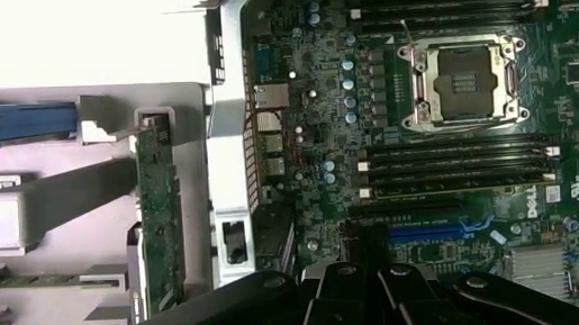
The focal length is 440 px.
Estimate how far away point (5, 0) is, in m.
0.365
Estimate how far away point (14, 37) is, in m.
0.366
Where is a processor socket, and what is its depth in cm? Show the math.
Location: (466, 84)
Endpoints: (411, 86), (516, 79)
Size in the image = √((516 - 411)² + (86 - 79)²) = 105 px
Actual size ≈ 8.3 cm
Distance = focal length · actual size / size in the image = 440 · 8.3 / 105 = 34.8 cm
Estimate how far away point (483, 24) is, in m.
0.347
